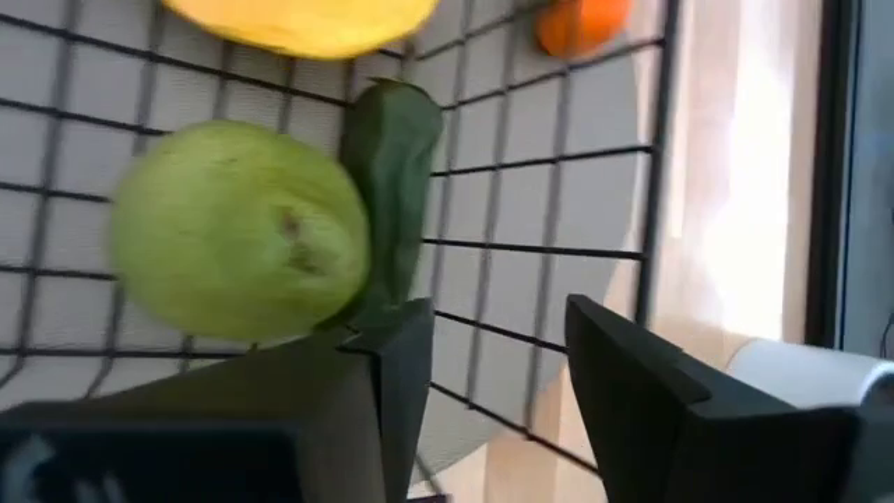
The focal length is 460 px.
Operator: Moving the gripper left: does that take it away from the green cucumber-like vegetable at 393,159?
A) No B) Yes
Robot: A) No
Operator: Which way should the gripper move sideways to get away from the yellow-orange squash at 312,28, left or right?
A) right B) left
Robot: A) right
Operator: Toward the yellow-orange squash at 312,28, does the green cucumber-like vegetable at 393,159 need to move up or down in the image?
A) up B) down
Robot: A) up
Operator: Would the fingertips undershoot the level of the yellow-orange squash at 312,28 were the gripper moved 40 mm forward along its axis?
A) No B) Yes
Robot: B) Yes
